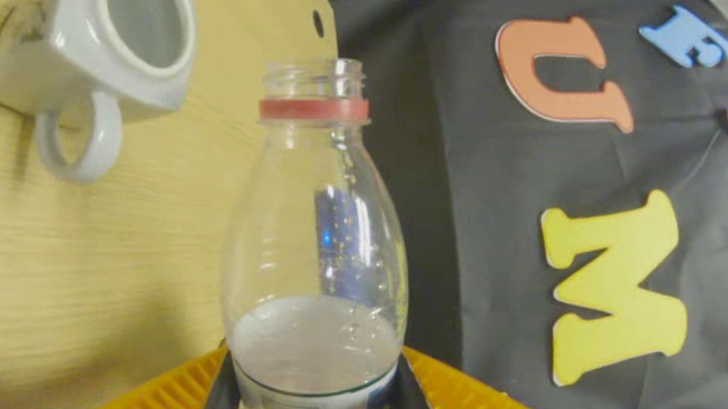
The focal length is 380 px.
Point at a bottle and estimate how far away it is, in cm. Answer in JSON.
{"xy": [315, 288], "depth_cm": 9.4}
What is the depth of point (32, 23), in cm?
8.4
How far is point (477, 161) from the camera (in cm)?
62.5
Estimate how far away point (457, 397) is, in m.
0.09
